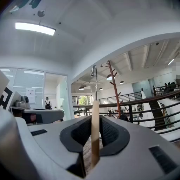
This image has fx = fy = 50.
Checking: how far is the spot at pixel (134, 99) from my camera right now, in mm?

Roughly 5132 millimeters.

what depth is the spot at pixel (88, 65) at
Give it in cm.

The depth is 166.1 centimeters.

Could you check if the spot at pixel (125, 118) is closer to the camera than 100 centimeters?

Yes.

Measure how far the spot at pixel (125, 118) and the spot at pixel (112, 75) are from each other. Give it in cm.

~66.9 centimeters

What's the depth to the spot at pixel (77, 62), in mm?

2265 millimeters from the camera.

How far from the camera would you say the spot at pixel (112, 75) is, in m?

Maybe 0.761 meters.

